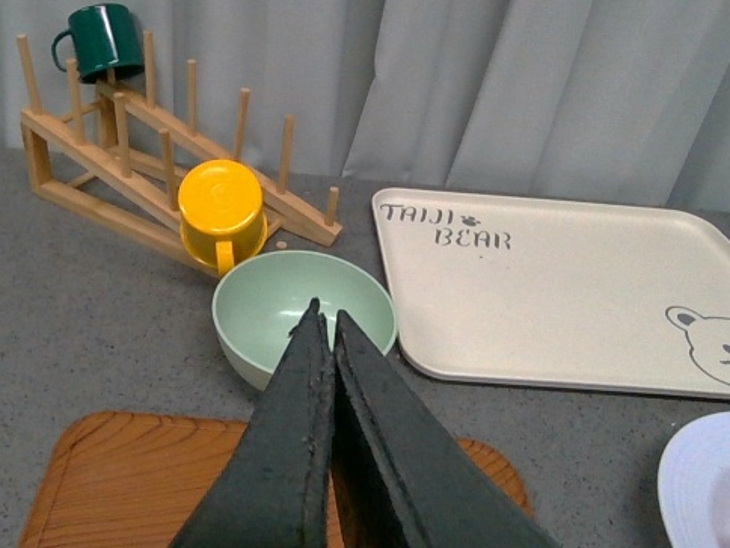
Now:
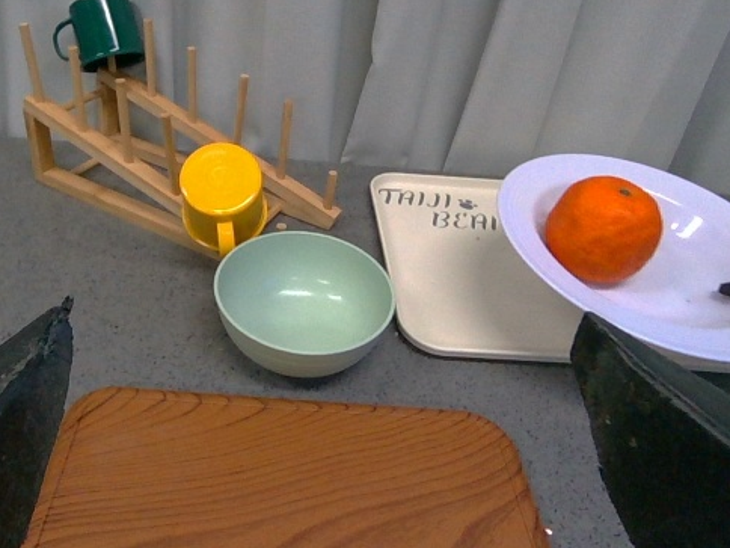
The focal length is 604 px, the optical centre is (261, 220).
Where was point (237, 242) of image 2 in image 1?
[236, 261]
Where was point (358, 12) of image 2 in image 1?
[361, 26]
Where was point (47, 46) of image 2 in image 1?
[45, 57]
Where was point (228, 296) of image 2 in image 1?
[226, 318]
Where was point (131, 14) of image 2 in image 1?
[131, 26]
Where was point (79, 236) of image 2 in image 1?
[75, 251]
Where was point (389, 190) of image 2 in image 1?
[391, 206]
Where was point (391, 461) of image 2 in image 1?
hidden
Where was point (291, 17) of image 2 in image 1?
[293, 30]
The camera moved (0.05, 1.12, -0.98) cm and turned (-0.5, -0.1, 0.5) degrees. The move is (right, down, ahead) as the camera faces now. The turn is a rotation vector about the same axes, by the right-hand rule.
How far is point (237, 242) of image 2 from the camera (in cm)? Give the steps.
Same point in image 1: (236, 261)
Lens distortion: small
With the camera's turn undone = (236, 261) rotated by (0.5, 0.1, -0.5) degrees = (237, 256)
Parallax in y = 256 - 242 = 14 px
Pixels from centre = 256 - 220 = 36 px
Depth = (focal length × move down - pixels from centre × move ahead) / parallax = (604 × 1.12 - 36 × (-0.98)) / 14 = (676.48 - (-35.28)) / 14 = 711.76 / 14 = 50.8 cm
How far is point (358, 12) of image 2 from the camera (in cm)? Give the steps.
Same point in image 1: (361, 26)
Lens distortion: small
With the camera's turn undone = (361, 26) rotated by (0.5, 0.1, -0.5) degrees = (361, 19)
Parallax in y = 19 - 12 = 7 px, too small to triangulate
Depth by eye ≈ 65.1 cm
